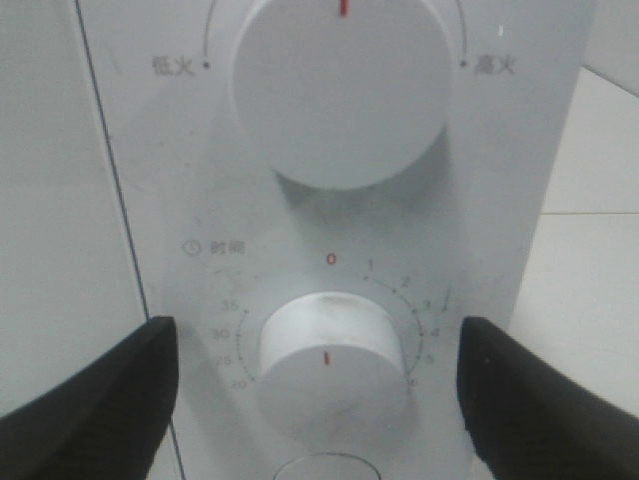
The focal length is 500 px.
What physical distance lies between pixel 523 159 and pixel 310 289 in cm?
5.8

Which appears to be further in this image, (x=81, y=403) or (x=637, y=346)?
(x=637, y=346)

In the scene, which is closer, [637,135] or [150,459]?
[150,459]

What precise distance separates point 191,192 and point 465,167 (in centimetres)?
6.0

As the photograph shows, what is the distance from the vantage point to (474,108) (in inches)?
3.98

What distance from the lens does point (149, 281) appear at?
123mm

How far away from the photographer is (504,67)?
0.319ft

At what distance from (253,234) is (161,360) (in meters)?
0.033

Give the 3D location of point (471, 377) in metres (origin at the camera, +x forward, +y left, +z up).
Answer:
(0.112, -0.034, -0.035)

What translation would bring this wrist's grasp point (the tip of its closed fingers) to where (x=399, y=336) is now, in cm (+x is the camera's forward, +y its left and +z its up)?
(1.2, -2.1, 0.1)

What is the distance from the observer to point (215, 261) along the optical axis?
0.393ft

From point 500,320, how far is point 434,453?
2.20 inches

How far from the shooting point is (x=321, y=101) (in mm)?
83

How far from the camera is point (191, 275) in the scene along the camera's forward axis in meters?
0.122

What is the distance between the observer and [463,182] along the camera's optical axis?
0.360ft

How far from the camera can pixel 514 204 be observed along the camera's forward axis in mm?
113

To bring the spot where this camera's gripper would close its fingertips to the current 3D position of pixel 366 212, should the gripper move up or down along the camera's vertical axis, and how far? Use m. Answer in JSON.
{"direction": "up", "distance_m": 0.033}

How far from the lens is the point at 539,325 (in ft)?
0.988

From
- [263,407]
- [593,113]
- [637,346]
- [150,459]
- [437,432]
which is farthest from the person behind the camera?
[593,113]

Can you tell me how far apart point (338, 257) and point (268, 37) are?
57 mm

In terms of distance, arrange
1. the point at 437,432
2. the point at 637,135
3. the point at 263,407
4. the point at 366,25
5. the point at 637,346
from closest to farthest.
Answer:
1. the point at 366,25
2. the point at 263,407
3. the point at 437,432
4. the point at 637,346
5. the point at 637,135

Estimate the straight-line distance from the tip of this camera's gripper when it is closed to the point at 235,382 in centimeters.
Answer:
3.4

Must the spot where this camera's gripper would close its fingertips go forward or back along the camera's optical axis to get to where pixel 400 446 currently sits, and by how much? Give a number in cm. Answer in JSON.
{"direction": "forward", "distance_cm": 3.6}

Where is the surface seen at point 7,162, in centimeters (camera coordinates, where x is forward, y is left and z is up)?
(10.7, 6.6, 1.2)

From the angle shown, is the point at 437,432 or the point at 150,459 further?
the point at 437,432

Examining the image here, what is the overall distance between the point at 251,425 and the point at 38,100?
0.105 metres

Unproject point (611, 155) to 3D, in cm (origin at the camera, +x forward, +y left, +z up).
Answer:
(52.1, -30.2, 6.8)
